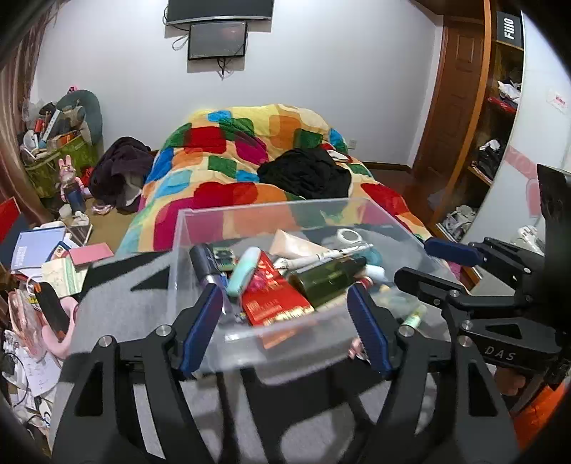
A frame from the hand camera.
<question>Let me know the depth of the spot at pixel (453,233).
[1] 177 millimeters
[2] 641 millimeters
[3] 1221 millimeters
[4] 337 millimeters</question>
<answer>[3] 1221 millimeters</answer>
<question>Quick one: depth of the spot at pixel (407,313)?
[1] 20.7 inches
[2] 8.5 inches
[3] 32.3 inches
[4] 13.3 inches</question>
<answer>[2] 8.5 inches</answer>
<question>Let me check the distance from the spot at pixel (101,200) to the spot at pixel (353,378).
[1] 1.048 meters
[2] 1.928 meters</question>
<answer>[1] 1.048 meters</answer>
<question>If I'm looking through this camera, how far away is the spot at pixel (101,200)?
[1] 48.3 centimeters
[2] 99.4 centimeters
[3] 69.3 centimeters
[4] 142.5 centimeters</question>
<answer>[3] 69.3 centimeters</answer>
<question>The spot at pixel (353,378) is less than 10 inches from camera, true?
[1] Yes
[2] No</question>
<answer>[1] Yes</answer>
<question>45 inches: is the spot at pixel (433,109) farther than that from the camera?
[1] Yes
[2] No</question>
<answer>[1] Yes</answer>
